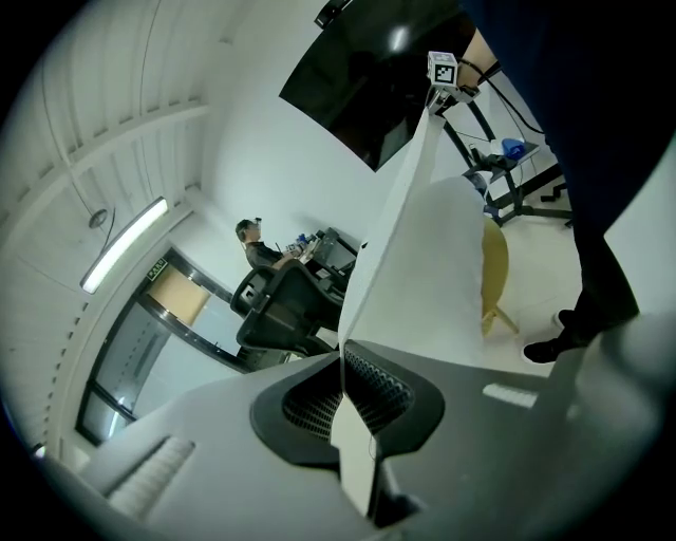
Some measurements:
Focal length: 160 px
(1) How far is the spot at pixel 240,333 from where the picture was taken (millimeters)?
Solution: 656
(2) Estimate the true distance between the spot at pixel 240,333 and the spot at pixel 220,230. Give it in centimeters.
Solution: 222.9
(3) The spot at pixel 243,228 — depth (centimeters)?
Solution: 136.1
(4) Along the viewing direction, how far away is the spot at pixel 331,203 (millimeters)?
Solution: 1540
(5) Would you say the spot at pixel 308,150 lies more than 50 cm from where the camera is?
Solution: yes
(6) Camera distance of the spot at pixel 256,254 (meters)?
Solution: 1.327
